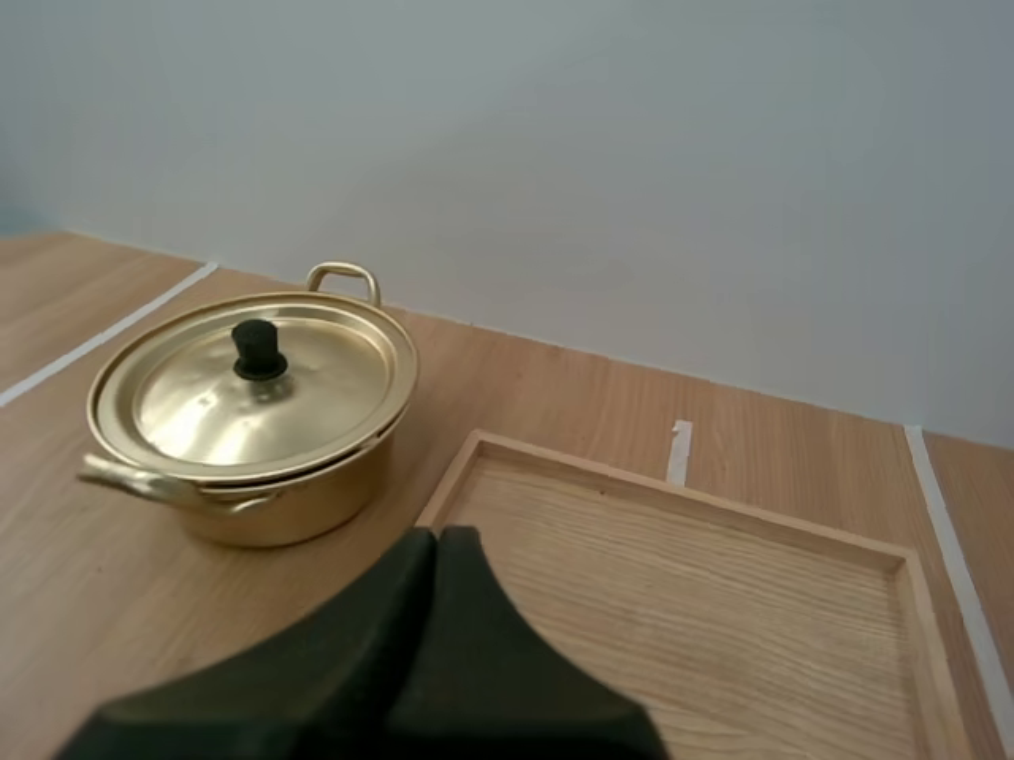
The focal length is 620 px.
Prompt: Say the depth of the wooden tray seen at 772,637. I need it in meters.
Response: Maybe 0.301 m.

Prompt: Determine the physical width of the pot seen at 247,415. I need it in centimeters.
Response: Around 16.6 cm across.

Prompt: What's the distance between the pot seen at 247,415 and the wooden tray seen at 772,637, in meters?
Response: I'd say 0.284 m.

